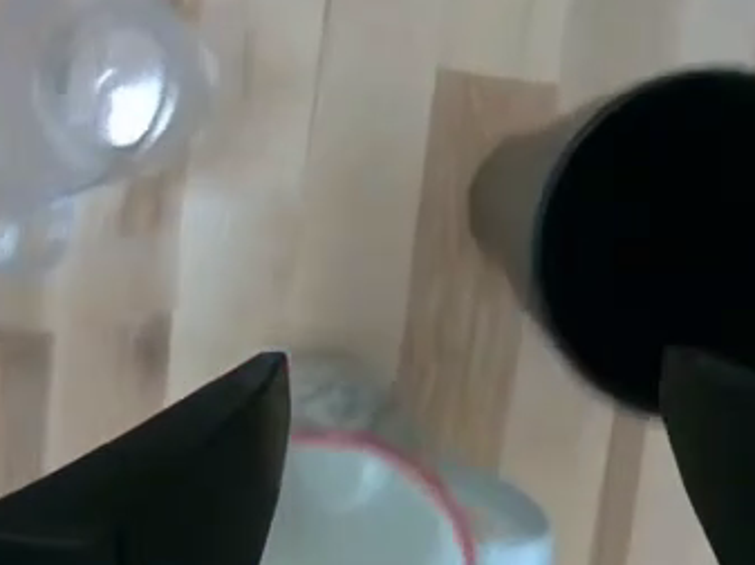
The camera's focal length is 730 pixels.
if the hand moves 3 centimeters straight ahead, does it still fall short of the white mug @ column 352, row 550
yes
Move the end effector until it points at the white mug @ column 352, row 550 — how far in each direction, sideways and vertical? Tell me briefly.
Translate 2.4 centimeters left and 7.7 centimeters down.
